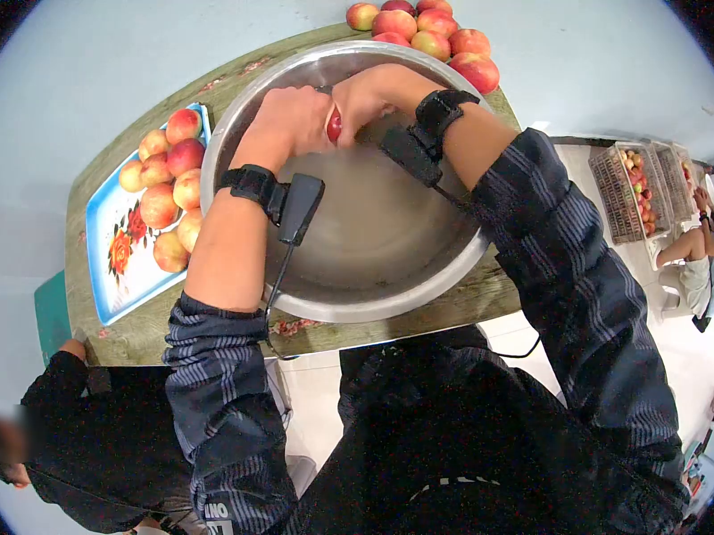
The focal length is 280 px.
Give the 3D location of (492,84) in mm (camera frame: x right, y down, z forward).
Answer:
(203, -276, 306)

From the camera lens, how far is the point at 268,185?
243mm

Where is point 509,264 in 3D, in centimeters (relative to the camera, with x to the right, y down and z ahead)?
(13.2, -0.4, 21.1)

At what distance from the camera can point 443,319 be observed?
0.343m

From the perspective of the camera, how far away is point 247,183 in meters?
0.231

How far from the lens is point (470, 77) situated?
0.300m

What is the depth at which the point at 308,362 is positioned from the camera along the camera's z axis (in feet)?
4.842

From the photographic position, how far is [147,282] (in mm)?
408

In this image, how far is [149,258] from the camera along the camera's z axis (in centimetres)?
40.7

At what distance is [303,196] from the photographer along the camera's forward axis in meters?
0.257

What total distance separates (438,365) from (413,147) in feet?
1.084

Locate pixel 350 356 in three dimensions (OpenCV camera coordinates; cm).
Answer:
(-1.1, 16.7, 49.4)

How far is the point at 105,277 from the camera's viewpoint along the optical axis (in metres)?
0.431

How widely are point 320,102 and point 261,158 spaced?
107mm
